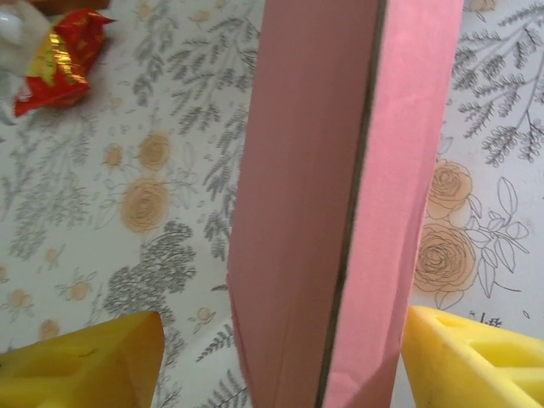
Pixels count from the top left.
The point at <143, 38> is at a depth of 0.284m.
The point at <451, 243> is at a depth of 0.178m.
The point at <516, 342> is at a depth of 0.069m.
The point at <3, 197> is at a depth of 0.287m.
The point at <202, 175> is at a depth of 0.233m.
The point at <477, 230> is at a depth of 0.176m.
